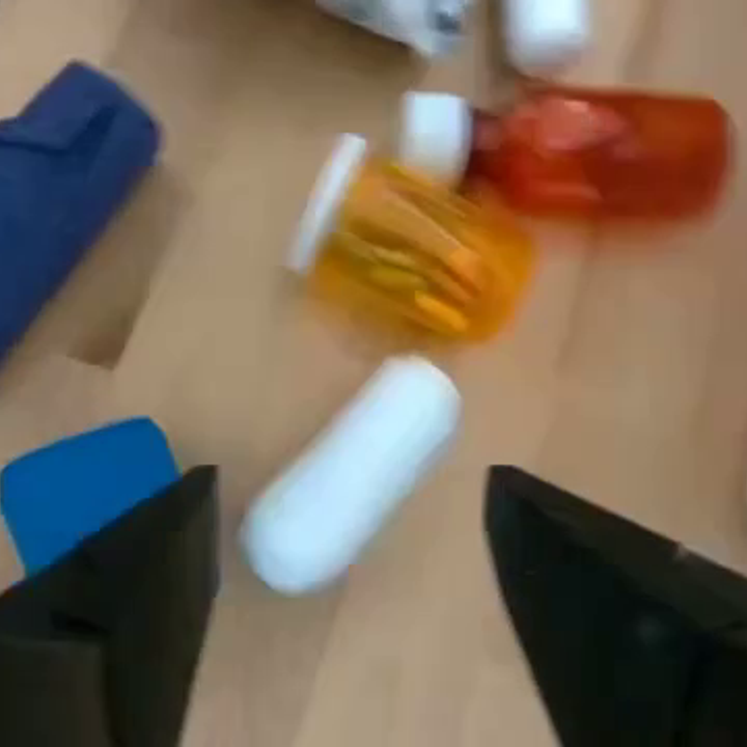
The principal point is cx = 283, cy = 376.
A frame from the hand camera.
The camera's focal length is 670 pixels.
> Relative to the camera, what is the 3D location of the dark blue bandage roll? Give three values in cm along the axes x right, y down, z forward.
[-7.0, -4.9, 18.2]
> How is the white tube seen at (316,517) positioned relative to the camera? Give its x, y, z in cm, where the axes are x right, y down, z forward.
[0.8, 3.8, 18.2]
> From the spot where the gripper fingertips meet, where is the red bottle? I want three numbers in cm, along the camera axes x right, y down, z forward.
[8.3, -8.8, 9.7]
